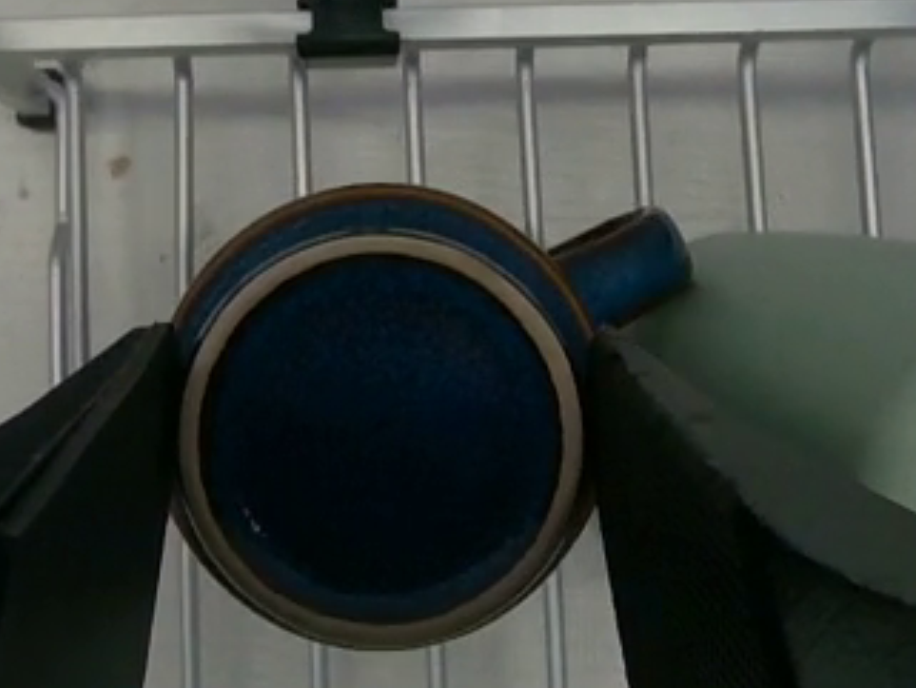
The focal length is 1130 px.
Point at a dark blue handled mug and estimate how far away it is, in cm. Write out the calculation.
Location: (380, 483)
Endpoints: (398, 645), (442, 193)
Span in the image = √((442 − 398)² + (645 − 193)²) = 454 px
Real span ≈ 5.7 cm
Depth = focal length × real span ÷ span in the image = 1130 × 5.7 ÷ 454 = 14.2 cm
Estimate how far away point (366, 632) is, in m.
0.137
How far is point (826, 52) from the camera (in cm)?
28.2
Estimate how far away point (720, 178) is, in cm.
27.9
